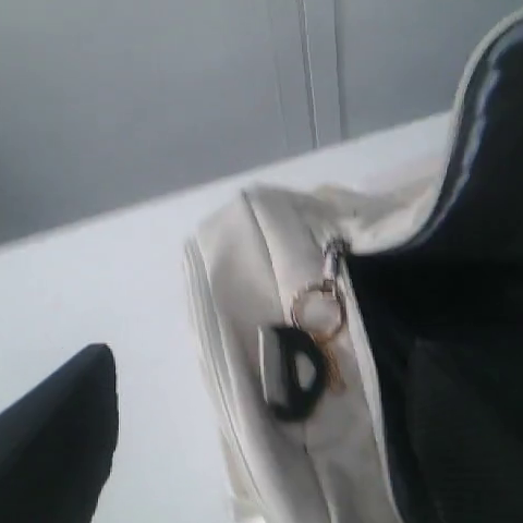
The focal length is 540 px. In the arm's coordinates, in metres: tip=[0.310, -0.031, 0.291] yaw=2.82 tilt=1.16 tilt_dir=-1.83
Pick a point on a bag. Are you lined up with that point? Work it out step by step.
Bag: pixel (350, 394)
Spot straight below the gripper: below the image
Offset right in the image ≈ 0.028 m
Offset up in the image ≈ 0.071 m
Image right, in the arm's axes = (cos(yaw), sin(yaw)) = (cos(2.82), sin(2.82)) = (-0.949, 0.316)
Image up, in the arm's axes = (-sin(yaw), cos(yaw)) = (-0.316, -0.949)
Move = offset right × image right + offset up × image up = 0.028 × (-0.949, 0.316) + 0.071 × (-0.316, -0.949) = (-0.049, -0.059) m
Target = tip + move = (0.310, -0.031) + (-0.049, -0.059) = (0.261, -0.090) m
Distance to move = √((-0.049)² + (-0.059)²) = 0.077 m
Lined up (within 0.02 m)? 0.077 ≥ 0.02, so no
